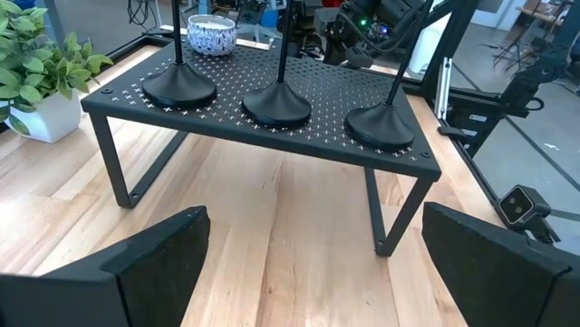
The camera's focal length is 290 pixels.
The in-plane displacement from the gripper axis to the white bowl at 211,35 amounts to 0.11 m left and 0.08 m up.
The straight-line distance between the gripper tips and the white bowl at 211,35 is 0.32 m.
